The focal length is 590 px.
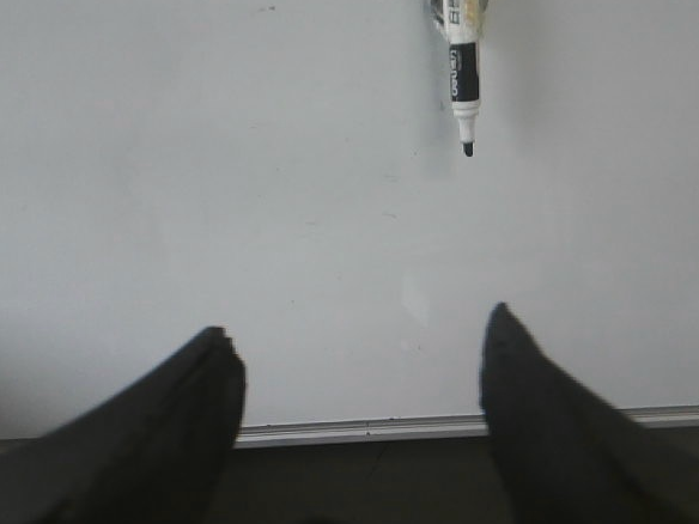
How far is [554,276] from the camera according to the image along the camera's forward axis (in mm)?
364

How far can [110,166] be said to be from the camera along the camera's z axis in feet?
1.087

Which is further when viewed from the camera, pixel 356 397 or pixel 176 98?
pixel 356 397

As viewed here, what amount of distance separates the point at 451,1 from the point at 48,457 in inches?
10.48

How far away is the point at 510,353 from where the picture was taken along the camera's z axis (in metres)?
0.104

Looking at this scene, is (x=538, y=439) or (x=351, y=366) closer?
(x=538, y=439)

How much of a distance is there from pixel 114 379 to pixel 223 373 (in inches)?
12.65

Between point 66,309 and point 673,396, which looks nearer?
point 66,309

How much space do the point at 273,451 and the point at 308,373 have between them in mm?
76

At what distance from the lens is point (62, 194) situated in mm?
338

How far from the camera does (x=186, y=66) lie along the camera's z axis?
0.308 meters

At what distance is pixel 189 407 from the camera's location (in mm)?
96

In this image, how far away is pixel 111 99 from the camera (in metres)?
0.315

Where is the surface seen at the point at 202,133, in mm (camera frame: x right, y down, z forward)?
(-81, -71, 324)

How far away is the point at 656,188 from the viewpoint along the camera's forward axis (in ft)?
1.114

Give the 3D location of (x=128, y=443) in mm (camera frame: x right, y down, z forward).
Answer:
(-28, 23, 78)

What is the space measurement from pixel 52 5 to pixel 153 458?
290mm

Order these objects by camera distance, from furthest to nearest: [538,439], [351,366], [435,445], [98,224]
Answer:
[435,445] → [351,366] → [98,224] → [538,439]

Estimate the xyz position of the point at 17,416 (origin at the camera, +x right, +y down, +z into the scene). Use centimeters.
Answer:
(-22.6, 10.5, 41.3)

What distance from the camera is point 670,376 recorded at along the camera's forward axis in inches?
15.73

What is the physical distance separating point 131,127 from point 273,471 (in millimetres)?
254

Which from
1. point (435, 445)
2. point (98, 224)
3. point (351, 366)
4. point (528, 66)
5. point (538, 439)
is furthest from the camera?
point (435, 445)

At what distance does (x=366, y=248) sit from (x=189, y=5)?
6.42 inches
